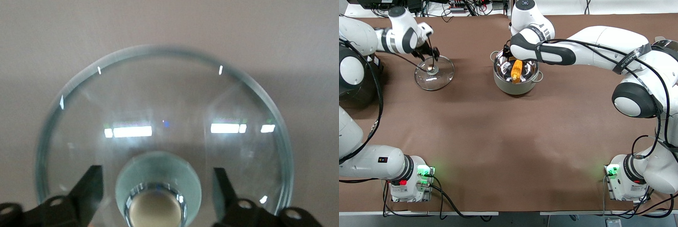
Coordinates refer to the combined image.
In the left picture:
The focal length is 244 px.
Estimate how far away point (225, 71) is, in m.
0.223
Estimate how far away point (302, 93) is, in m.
0.225
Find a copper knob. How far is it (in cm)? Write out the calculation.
Pixel: (156, 210)
Endpoints: (129, 161), (186, 226)
Span in the image = √((186 - 129)² + (226 - 161)²) = 86 px
True span ≈ 5.7 cm
Distance from the camera = focal length · true span / span in the image = 244 · 5.7 / 86 = 16.2 cm
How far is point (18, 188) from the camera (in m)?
0.238
